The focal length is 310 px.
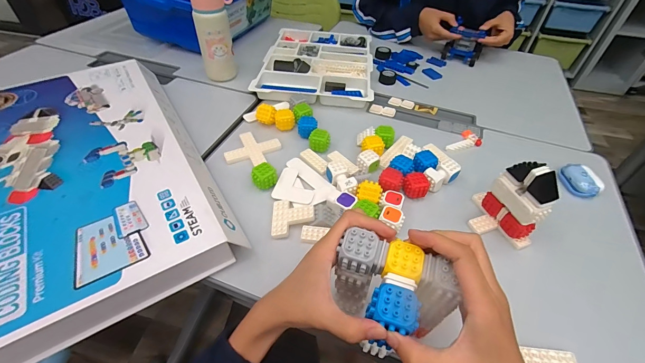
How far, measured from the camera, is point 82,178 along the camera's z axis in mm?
444

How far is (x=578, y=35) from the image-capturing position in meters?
1.94

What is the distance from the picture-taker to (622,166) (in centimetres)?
109.2

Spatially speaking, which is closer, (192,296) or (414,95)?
(414,95)

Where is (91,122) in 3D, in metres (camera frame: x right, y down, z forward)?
(-0.396, -0.101, 0.532)

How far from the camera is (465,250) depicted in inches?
9.61

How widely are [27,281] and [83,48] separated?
0.80 metres

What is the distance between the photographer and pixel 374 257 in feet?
0.87

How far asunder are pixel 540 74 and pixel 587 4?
1565 mm

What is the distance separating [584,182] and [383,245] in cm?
46.5

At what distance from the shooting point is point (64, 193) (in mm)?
423

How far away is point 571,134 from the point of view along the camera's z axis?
0.67 metres

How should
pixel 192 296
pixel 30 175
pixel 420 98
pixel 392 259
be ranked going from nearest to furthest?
1. pixel 392 259
2. pixel 30 175
3. pixel 420 98
4. pixel 192 296

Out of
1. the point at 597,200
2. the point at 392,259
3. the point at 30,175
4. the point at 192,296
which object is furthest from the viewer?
the point at 192,296

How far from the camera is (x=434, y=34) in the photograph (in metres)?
0.87

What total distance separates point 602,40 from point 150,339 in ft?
9.14

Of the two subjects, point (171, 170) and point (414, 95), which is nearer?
point (171, 170)

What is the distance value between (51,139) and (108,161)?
12.0cm

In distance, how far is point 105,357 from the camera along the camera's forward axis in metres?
0.85

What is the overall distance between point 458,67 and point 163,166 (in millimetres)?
788

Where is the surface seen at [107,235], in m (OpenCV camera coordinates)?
(-0.261, 0.065, 0.378)

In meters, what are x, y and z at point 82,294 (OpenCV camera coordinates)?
(-0.254, 0.120, 0.329)

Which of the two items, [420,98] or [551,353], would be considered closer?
[551,353]
